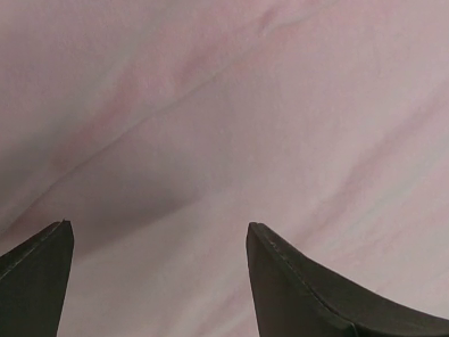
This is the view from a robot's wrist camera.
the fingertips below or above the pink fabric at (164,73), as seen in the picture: Below.
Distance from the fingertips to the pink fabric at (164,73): 5 centimetres.
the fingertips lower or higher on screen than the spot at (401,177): Lower.
